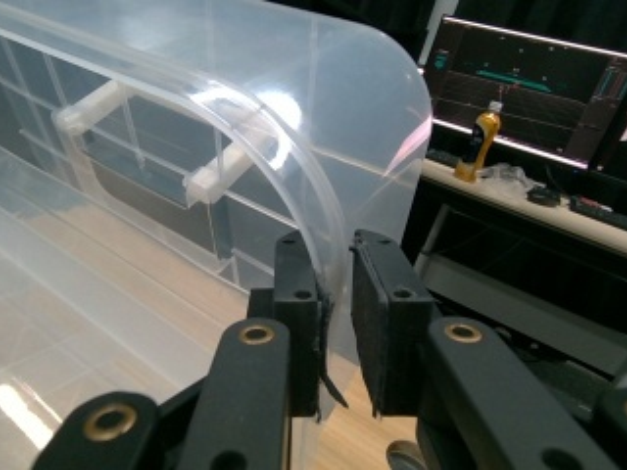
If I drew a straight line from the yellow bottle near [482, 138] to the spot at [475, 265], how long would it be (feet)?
About 2.5 ft apart.
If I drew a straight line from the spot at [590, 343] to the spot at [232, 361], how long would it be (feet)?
About 5.7 ft apart.
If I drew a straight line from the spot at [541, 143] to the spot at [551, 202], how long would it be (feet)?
About 0.9 ft apart.
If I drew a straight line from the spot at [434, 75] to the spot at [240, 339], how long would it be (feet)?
About 5.3 ft apart.
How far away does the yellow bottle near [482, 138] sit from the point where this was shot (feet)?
Close to 4.0 ft.
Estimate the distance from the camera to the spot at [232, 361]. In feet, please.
Looks like 0.2 ft.
